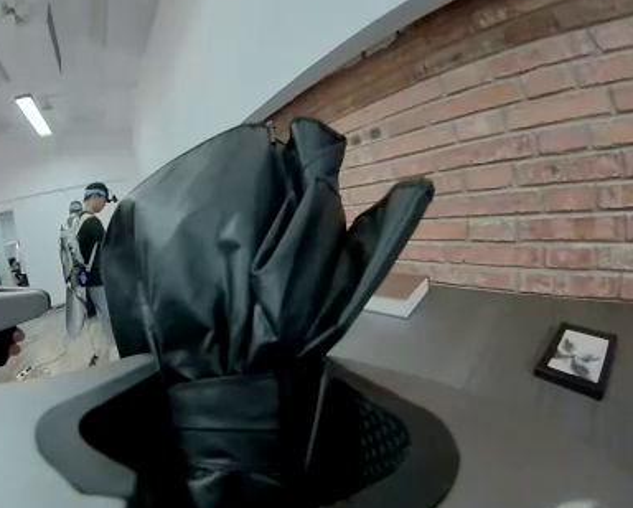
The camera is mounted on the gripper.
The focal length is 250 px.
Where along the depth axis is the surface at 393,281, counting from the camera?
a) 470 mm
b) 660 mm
b) 660 mm
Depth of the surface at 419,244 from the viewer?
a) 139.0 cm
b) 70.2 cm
b) 70.2 cm
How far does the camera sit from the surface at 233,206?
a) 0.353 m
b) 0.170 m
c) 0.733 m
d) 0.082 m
d) 0.082 m
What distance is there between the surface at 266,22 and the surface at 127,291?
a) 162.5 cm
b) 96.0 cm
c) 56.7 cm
b) 96.0 cm
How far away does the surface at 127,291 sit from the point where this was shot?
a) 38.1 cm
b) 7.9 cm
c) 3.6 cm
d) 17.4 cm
b) 7.9 cm
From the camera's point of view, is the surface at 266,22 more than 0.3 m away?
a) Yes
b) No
a) Yes
